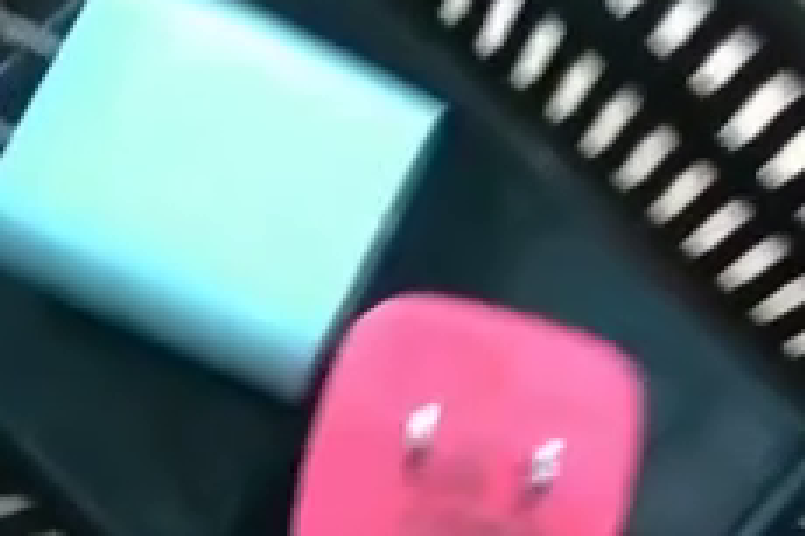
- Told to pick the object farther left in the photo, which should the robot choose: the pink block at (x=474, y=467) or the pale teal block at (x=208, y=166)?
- the pale teal block
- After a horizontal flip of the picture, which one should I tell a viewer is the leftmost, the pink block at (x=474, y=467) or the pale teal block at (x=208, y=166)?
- the pink block
